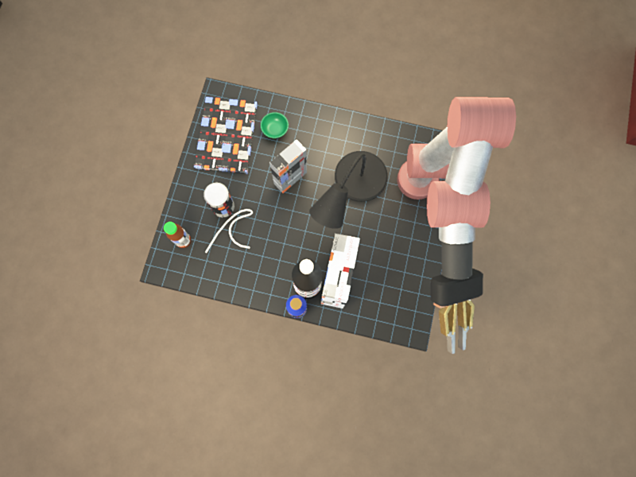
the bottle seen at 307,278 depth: 4 ft
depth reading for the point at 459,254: 3 ft
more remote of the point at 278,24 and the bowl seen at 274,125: the point at 278,24
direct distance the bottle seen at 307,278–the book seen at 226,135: 2 ft
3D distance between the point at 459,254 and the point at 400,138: 2 ft
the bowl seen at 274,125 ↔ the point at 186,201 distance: 1 ft
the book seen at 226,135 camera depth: 5 ft
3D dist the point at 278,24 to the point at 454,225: 6 ft
